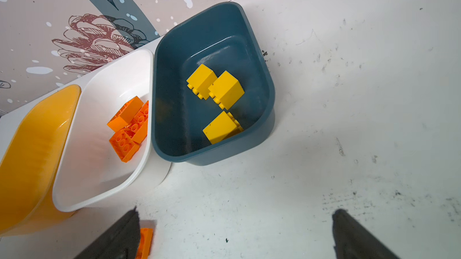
With 0.4 metres more along my pointing direction, would I still be short of the yellow brick at pixel (201, 79)?
A: Yes
B: No
=> B
tcp to the orange brick at pixel (128, 110) along the approach axis, how far
A: 0.113 metres
B: 0.163 metres
C: 0.340 metres
D: 0.236 metres
=> D
Left of the end effector or right of it, where's the yellow brick at pixel (201, 79)?
A: left
B: right
=> A
